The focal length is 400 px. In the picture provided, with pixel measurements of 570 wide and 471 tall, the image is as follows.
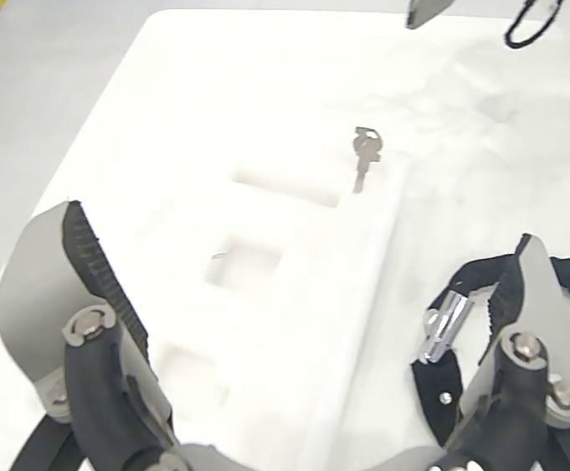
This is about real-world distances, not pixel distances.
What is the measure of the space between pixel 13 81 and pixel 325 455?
1.966 m

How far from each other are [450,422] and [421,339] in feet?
0.204

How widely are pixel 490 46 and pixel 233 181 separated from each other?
1.318ft

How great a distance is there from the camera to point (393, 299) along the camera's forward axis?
31.6 centimetres

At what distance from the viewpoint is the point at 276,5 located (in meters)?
1.772

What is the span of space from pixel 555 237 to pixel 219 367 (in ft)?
0.989

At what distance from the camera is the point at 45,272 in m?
0.084

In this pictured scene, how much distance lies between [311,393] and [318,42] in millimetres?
447

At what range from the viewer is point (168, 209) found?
339mm

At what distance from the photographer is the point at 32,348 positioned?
8.1 cm

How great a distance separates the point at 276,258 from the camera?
306 mm

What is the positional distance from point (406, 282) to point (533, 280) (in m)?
0.232

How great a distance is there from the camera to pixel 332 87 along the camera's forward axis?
465mm

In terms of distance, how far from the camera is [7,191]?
1284 millimetres

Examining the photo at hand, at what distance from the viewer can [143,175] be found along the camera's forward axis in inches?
15.89

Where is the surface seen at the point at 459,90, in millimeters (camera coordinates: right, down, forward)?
(205, -171, 450)

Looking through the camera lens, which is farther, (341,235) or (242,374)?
(341,235)

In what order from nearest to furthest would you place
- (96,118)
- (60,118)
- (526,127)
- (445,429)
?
(445,429), (526,127), (96,118), (60,118)

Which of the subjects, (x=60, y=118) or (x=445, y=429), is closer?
(x=445, y=429)

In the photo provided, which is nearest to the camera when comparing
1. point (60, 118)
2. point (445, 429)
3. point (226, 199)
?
point (445, 429)

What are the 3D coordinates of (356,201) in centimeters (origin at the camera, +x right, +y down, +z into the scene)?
(5.9, -2.8, 32.9)

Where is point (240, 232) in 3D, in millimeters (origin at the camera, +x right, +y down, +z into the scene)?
(-35, -2, 324)

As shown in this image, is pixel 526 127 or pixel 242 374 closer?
pixel 242 374
